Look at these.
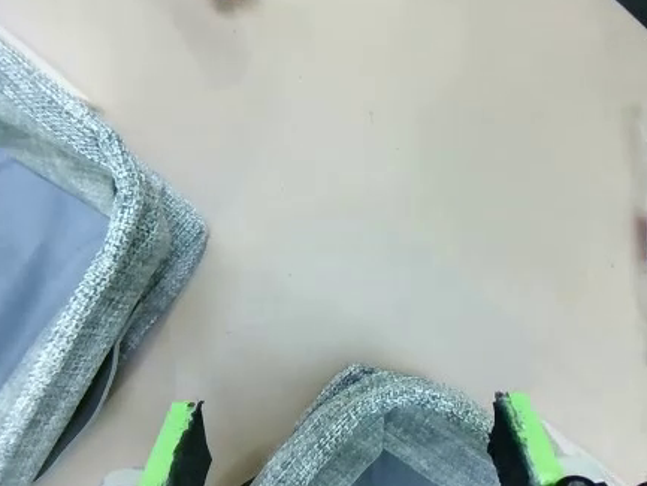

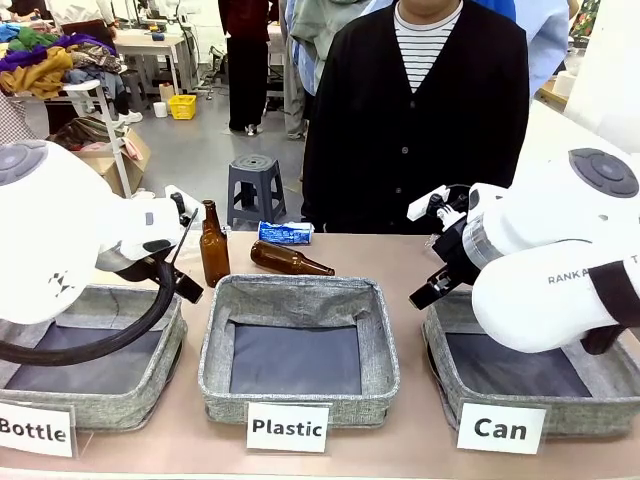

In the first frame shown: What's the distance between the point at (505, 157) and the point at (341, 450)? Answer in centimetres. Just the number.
19.6
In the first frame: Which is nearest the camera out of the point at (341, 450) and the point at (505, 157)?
point at (341, 450)
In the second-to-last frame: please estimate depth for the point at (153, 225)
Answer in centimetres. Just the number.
17.7
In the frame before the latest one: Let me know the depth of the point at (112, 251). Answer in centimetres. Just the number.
15.7
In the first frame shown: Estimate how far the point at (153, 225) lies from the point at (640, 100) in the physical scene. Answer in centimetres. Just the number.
32.4
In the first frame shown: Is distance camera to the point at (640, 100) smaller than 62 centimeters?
yes
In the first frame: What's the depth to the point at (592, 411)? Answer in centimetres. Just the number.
27.7
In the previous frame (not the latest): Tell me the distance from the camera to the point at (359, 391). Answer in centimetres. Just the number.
18.3
